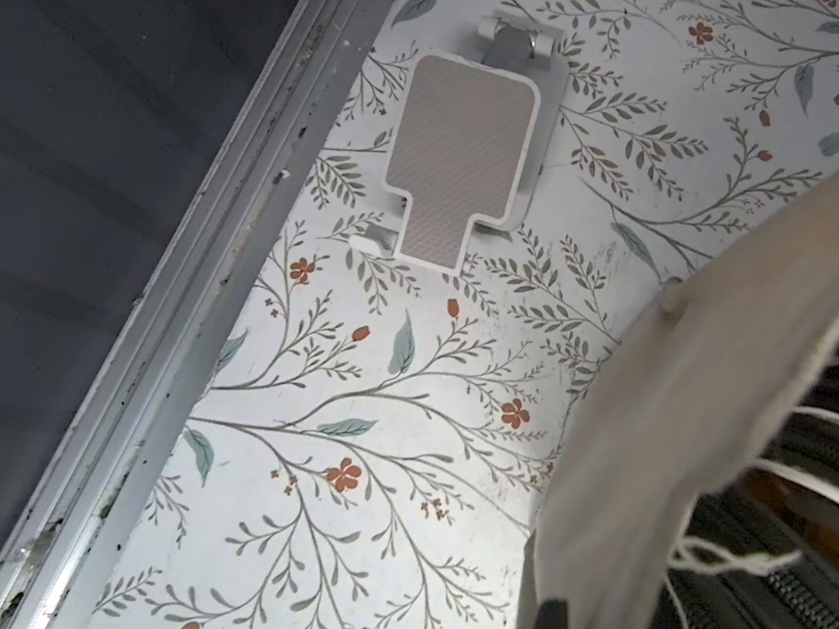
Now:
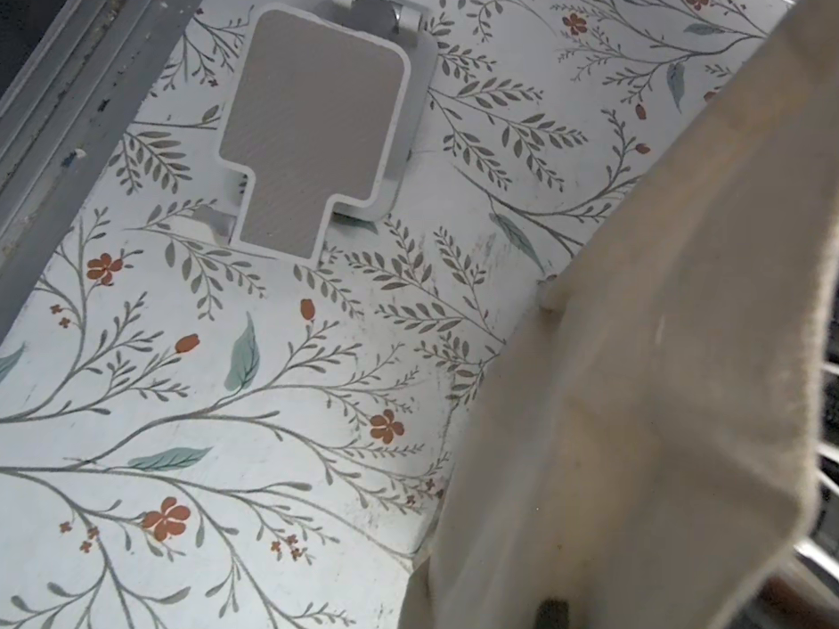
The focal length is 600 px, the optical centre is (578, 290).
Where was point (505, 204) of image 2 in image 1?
[626, 213]
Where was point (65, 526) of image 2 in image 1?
[274, 473]
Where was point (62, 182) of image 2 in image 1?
[273, 197]
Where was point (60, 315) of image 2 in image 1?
[271, 307]
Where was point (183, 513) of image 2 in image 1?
[356, 472]
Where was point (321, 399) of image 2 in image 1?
[462, 386]
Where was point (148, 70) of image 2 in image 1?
[334, 102]
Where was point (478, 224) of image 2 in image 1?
[601, 233]
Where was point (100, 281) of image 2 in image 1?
[299, 281]
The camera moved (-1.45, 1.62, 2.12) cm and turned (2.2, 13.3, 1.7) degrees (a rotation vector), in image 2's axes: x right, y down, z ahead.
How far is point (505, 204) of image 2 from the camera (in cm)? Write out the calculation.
In image 1: (626, 213)
Lens distortion: small
Corrected for the turn = (626, 213) rotated by (-2.2, -13.3, -1.7) degrees = (484, 237)
Parallax in y = 237 - 204 = 33 px
Pixels from centre = 237 - 290 = -53 px
Depth = (focal length · move down - pixels from centre · move ahead) / parallax = (600 · 1.62 - (-53) · 2.12) / 33 = (972 - (-112.36)) / 33 = 1084.36 / 33 = 32.9 cm
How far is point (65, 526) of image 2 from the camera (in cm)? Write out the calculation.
In image 1: (274, 473)
Lens distortion: small, but non-square pixels can throw off triangulation
Depth by eye ≈ 23.5 cm
